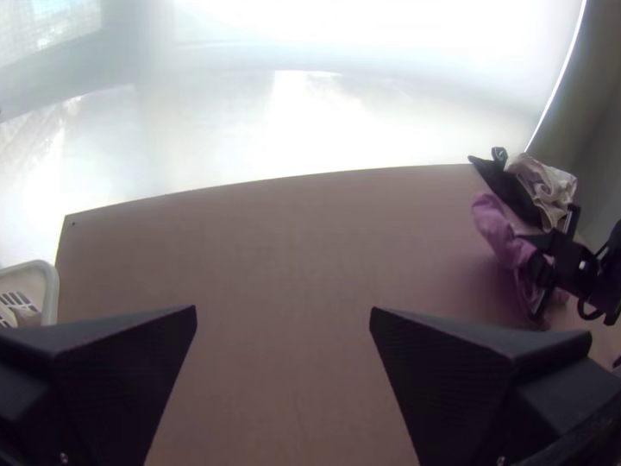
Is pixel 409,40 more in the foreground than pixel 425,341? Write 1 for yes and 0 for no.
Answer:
0
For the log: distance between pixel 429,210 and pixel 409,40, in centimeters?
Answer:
Roughly 36.5 cm
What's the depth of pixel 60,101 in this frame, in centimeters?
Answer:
Roughly 34.5 cm
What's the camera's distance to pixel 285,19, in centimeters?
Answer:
Roughly 41.4 cm
